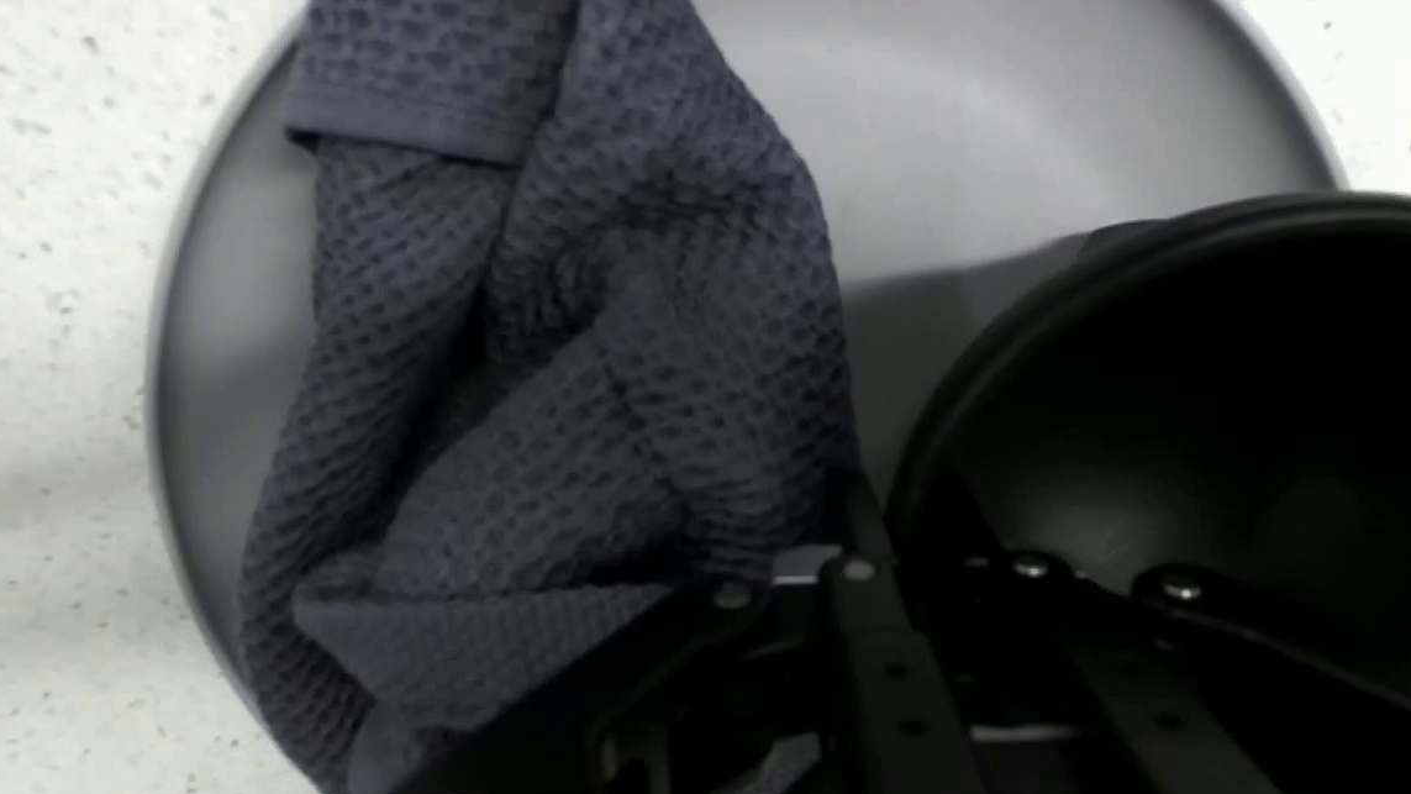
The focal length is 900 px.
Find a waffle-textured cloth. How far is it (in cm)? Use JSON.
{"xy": [567, 436], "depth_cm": 15.8}
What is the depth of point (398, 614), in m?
0.160
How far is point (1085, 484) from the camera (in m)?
0.193
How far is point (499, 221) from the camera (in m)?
0.162
